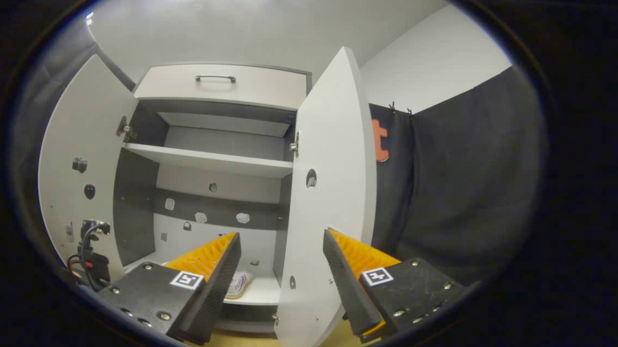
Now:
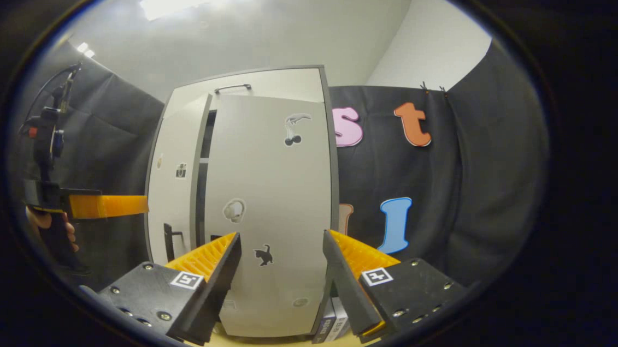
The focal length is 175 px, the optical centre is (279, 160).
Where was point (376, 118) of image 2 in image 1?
hidden
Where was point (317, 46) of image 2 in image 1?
[298, 49]
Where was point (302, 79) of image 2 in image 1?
[288, 83]
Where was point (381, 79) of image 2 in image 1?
hidden
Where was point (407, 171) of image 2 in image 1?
hidden
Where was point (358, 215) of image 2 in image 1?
hidden
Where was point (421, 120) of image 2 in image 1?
[382, 138]
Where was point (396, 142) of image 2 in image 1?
hidden
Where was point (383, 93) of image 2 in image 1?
hidden
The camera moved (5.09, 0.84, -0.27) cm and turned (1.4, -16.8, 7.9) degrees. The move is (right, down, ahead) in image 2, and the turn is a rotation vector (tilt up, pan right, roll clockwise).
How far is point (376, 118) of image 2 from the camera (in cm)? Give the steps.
Match in image 1: hidden, so can't triangulate
Estimated depth ≈ 66.4 cm
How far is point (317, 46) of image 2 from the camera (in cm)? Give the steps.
Match in image 1: (298, 49)
Lens distortion: too large to triangulate
Estimated depth ≈ 140.8 cm
